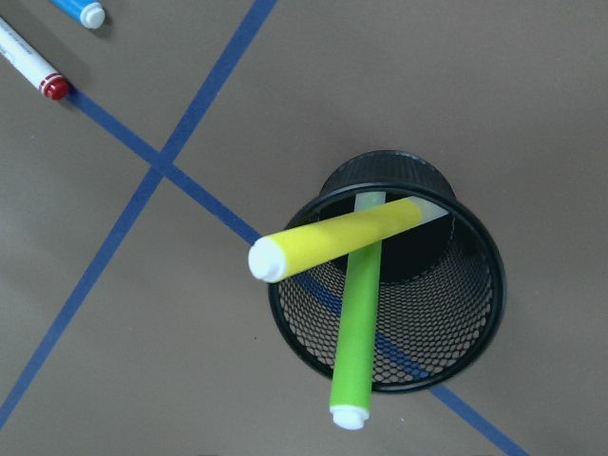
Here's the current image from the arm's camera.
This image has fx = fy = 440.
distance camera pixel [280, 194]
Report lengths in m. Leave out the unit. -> 0.263
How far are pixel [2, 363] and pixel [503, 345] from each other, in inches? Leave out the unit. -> 14.6
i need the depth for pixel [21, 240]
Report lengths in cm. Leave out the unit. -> 30.8
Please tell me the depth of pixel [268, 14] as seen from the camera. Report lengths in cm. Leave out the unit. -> 23.4
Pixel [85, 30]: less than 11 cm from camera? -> No
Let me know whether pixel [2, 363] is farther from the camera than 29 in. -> No
